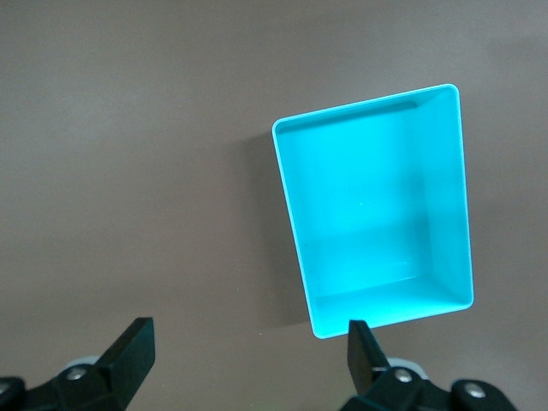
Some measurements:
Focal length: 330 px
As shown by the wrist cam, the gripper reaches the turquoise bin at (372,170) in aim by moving up.
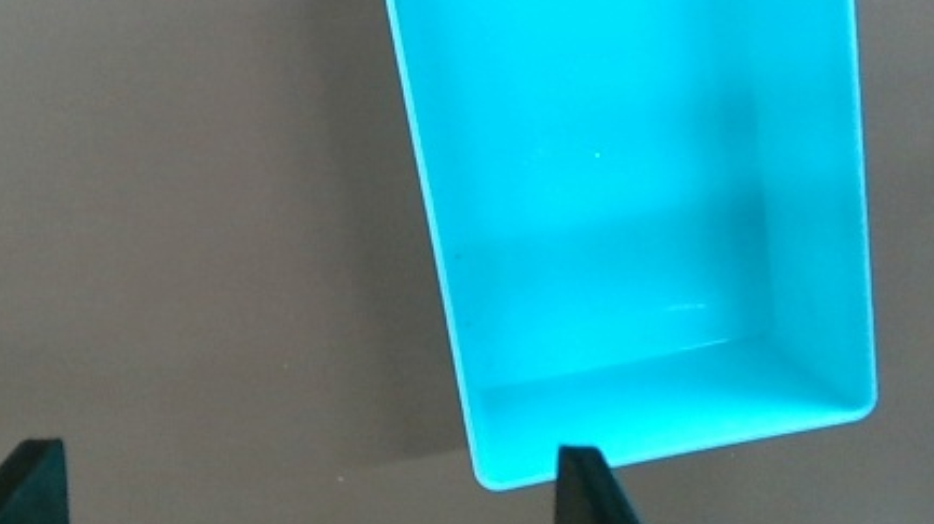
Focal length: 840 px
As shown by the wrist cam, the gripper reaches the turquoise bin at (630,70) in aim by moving up.
